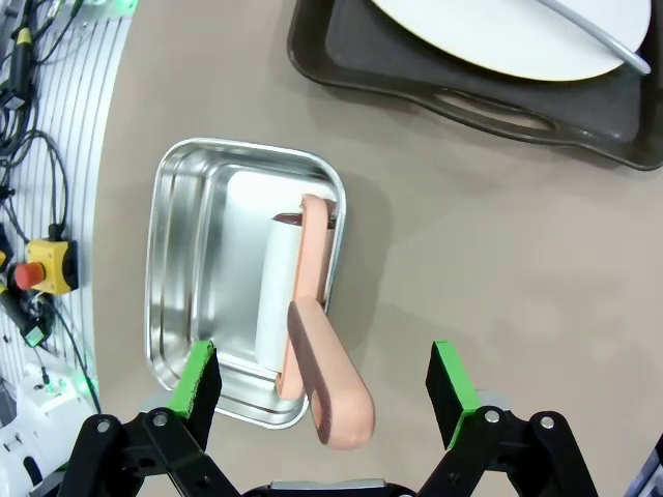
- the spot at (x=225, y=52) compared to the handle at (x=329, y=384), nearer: the handle at (x=329, y=384)
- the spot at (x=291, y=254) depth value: 8.9 inches
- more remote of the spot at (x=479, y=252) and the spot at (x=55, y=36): the spot at (x=55, y=36)
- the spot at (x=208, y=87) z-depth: 10.6 inches
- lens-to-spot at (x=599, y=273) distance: 9.2 inches
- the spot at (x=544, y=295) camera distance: 9.6 inches
